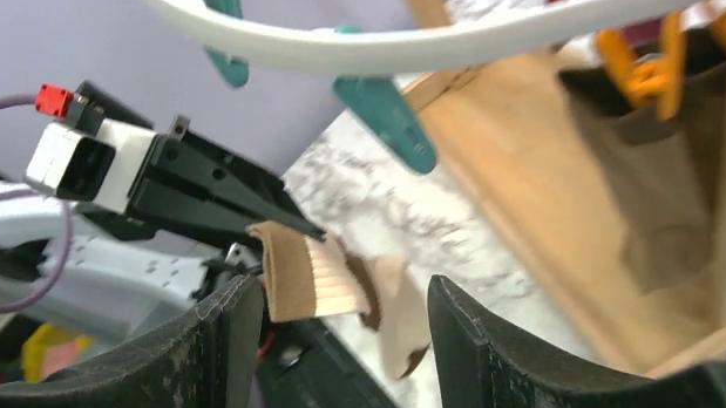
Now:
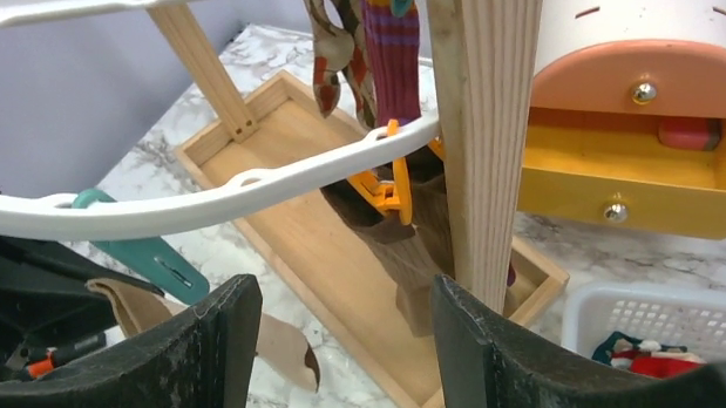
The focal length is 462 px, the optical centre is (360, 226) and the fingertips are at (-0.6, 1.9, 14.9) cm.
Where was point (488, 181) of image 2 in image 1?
out of view
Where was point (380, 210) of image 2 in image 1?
[634, 98]
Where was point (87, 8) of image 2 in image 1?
out of view
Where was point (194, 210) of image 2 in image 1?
[425, 44]
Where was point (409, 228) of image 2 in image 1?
[671, 124]
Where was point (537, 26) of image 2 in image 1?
out of view
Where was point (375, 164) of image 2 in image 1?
[651, 12]
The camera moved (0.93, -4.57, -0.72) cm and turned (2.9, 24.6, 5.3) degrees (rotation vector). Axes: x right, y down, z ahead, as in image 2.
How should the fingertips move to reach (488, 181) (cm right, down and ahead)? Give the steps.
In image 1: out of view, so can't triangulate
Estimated depth ≈ 23.6 cm
Right of the camera = (x − centre x) × depth ÷ focal length = (488 − 360) × 23.6 ÷ 462 = 6.5 cm
Down from the camera = (y − centre y) × depth ÷ focal length = (181 − 226) × 23.6 ÷ 462 = -2.3 cm
From the fingertips = (right, down, depth) − fingertips = (6.5, -2.3, 23.6) − (-0.6, 1.9, 14.9) = (7.1, -4.2, 8.7) cm
Is that point where the fingertips would close? no
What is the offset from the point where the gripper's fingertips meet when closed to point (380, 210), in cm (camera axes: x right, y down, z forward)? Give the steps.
In image 1: (634, 98)
Lens distortion: small
With the camera's turn undone = (634, 98) rotated by (-2.9, -24.6, -5.3) degrees = (398, 125)
Shift in y = 125 − 210 = -85 px
Pixels from centre = 125 − 226 = -101 px
Depth = (focal length × move down − pixels from centre × move ahead) ÷ shift = (462 × (-4.57) − (-101) × (-0.72)) ÷ (-85) = (-2111.34 − 72.72) ÷ (-85) = -2184.06 ÷ (-85) = 25.7 cm
Right of the camera = (x − centre x) × depth ÷ focal length = (380 − 360) × 25.7 ÷ 462 = 1.1 cm
Down from the camera = (y − centre y) × depth ÷ focal length = (210 − 226) × 25.7 ÷ 462 = -0.9 cm
From the fingertips = (right, down, depth) − fingertips = (1.1, -0.9, 25.7) − (-0.6, 1.9, 14.9) = (1.7, -2.8, 10.8) cm
Is that point where the fingertips would close? no
